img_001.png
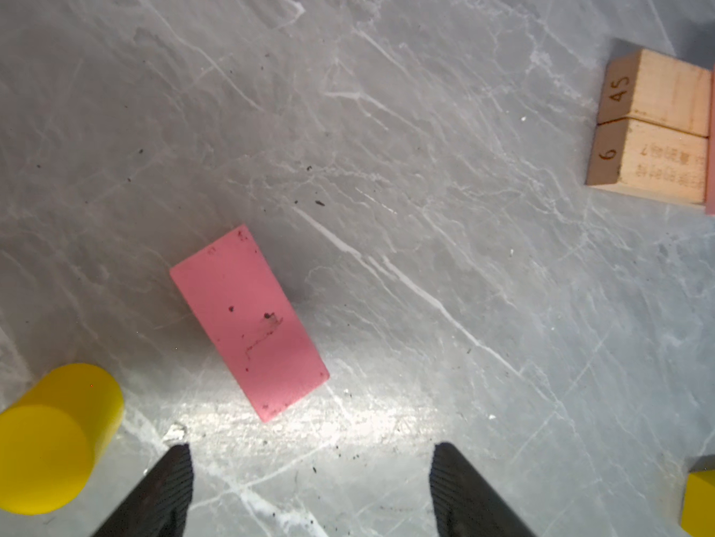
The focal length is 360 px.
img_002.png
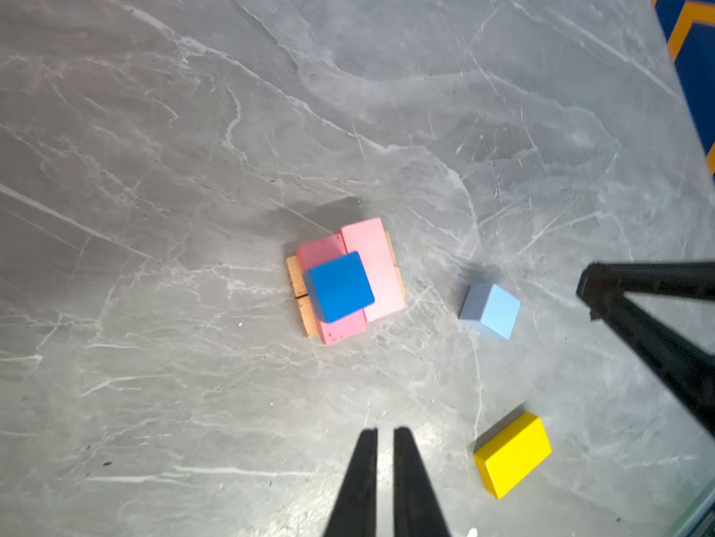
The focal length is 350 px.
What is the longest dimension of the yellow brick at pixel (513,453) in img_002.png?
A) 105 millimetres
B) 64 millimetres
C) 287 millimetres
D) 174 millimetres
B)

